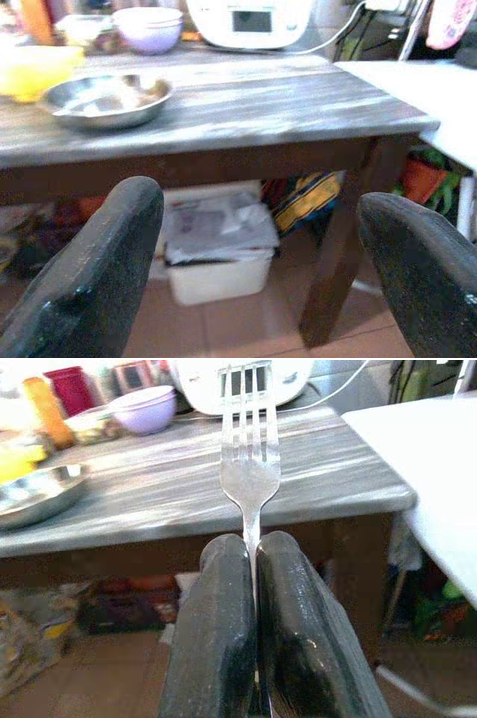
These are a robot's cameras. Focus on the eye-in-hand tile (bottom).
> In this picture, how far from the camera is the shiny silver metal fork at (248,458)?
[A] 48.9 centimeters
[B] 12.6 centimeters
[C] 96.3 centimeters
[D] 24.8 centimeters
[B] 12.6 centimeters
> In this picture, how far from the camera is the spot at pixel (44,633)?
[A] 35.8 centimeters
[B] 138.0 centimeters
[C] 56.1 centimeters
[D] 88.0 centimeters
[D] 88.0 centimeters
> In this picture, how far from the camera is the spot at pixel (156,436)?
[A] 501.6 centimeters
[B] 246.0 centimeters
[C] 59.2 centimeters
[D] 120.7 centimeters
[C] 59.2 centimeters
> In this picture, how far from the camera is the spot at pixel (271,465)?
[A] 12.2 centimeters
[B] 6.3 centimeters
[A] 12.2 centimeters
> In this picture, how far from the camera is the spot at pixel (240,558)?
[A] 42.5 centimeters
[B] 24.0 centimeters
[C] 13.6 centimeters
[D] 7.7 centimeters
[D] 7.7 centimeters
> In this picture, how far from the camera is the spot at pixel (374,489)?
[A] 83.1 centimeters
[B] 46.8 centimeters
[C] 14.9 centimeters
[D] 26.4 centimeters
[D] 26.4 centimeters
